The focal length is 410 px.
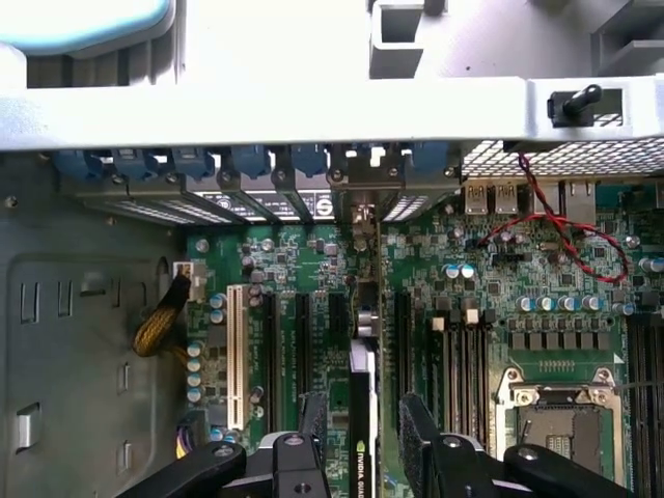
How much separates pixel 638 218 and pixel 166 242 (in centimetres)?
29.4

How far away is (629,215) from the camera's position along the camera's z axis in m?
0.254

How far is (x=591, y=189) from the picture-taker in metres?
0.226

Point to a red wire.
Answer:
(565, 233)

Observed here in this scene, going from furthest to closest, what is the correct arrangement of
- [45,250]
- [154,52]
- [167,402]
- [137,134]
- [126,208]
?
1. [154,52]
2. [167,402]
3. [126,208]
4. [45,250]
5. [137,134]

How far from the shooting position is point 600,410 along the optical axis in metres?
0.249

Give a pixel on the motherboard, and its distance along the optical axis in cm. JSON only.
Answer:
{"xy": [457, 310], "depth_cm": 23.9}

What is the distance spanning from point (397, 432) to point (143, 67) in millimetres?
298

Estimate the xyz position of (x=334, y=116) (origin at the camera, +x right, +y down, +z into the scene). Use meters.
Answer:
(0.001, -0.036, 0.108)

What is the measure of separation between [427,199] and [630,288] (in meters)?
0.173

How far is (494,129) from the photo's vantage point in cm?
10.7

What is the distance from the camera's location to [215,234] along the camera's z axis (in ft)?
0.857

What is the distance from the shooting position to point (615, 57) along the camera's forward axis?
0.251m

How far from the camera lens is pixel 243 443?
0.840 ft

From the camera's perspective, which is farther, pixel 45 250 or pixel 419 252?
pixel 419 252

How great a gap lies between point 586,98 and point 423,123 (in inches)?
1.55

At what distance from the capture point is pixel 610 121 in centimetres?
10.7

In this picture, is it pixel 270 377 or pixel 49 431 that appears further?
pixel 270 377

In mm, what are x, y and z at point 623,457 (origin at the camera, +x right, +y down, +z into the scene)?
(179, 125, 248)

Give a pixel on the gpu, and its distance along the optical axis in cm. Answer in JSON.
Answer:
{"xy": [362, 415], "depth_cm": 18.1}
